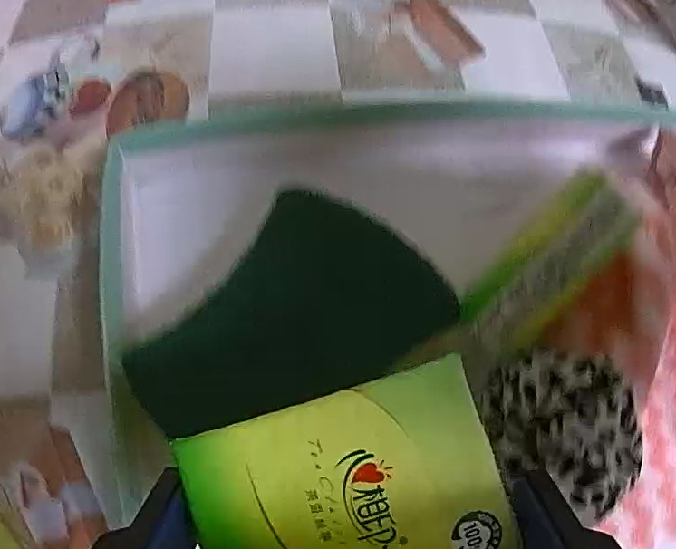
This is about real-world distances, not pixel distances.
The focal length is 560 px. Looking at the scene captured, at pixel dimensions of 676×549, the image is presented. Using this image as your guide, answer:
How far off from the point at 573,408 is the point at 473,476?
0.063 m

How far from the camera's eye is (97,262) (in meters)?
0.208

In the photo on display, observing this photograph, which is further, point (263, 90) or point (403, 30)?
point (403, 30)

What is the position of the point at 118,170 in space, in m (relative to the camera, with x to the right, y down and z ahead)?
(-0.082, -0.040, 0.196)

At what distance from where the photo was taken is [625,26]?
314mm

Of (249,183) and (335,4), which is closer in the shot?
(249,183)

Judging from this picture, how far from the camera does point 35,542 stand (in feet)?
0.524

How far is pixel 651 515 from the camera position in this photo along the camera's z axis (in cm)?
17.4

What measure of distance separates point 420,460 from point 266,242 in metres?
0.098

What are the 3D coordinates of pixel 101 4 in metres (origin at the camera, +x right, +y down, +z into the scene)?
(-0.137, -0.161, 0.277)

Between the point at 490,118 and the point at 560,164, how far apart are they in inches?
1.71

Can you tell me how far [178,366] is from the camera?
16.0 centimetres

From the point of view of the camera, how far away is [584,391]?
0.151 m

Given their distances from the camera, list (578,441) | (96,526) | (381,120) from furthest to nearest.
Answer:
(381,120) > (96,526) > (578,441)

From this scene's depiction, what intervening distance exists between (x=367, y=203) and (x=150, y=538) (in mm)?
165

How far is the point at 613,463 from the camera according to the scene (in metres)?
0.141

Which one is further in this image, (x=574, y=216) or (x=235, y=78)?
(x=235, y=78)

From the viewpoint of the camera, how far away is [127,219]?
0.205 meters

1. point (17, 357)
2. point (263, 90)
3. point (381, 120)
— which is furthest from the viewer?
point (263, 90)

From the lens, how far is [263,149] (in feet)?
0.727

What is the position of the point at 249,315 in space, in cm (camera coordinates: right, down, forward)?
(-2.7, 1.2, 16.9)

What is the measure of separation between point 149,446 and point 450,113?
176 mm

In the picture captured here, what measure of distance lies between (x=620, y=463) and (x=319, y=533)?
0.317 feet
